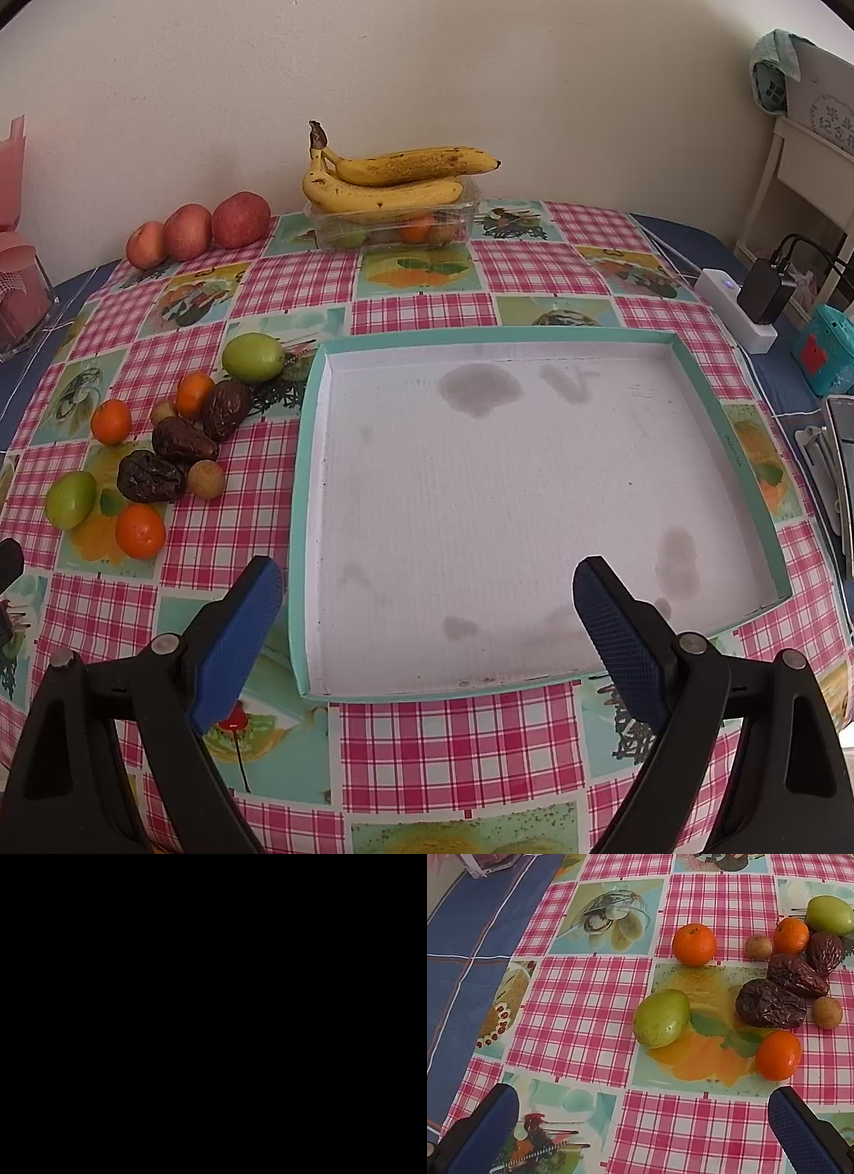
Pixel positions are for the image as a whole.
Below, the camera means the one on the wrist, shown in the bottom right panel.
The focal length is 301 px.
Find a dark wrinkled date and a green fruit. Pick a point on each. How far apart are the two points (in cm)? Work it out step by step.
Dark wrinkled date: pixel (770, 1005), depth ~ 20.5 cm
Green fruit: pixel (661, 1018), depth ~ 21.5 cm
Difference in the image plane ~ 8.0 cm
Depth difference = 21.5 - 20.5 = 1.0 cm
Distance = sqrt(difference in the image plane**2 + depth difference**2) = sqrt(8.0**2 + 1.0**2) = 8.1 cm
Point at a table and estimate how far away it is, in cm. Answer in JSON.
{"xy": [685, 1168], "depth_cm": 18.4}
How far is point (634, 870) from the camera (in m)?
0.35
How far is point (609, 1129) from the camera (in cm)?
21.0
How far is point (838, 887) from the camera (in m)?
0.28
